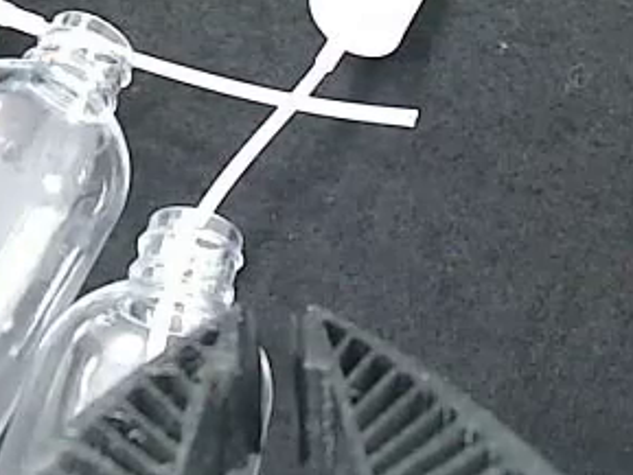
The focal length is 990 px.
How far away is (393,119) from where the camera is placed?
22.4cm

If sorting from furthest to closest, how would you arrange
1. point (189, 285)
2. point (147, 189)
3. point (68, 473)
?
point (147, 189) > point (189, 285) > point (68, 473)

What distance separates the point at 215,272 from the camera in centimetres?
18.0

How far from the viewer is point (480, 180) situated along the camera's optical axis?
21.9cm

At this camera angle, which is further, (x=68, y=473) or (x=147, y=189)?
(x=147, y=189)

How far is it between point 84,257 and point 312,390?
8.3 centimetres

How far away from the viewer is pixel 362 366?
12.0 cm

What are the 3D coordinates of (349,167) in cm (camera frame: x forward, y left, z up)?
(21.8, -0.7, 1.5)

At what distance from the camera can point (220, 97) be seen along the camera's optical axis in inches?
8.85

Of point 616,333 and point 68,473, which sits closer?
point 68,473

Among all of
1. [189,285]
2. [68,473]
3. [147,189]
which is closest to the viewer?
[68,473]

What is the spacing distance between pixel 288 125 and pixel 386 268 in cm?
4.1

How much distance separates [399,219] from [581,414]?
0.179 feet

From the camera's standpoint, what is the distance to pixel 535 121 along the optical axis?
0.227 metres

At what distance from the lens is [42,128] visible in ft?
0.603

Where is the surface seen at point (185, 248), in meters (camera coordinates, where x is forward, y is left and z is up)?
(0.180, 0.024, -0.002)

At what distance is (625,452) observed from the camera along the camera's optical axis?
0.193m

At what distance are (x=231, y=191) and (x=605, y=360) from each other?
86 mm

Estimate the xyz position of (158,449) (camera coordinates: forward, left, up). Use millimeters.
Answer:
(107, 17, -23)

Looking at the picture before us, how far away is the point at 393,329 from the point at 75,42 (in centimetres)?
8.5

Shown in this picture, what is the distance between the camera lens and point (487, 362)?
19.9cm

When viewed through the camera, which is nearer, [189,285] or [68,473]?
[68,473]

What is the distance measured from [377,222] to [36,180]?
0.234ft
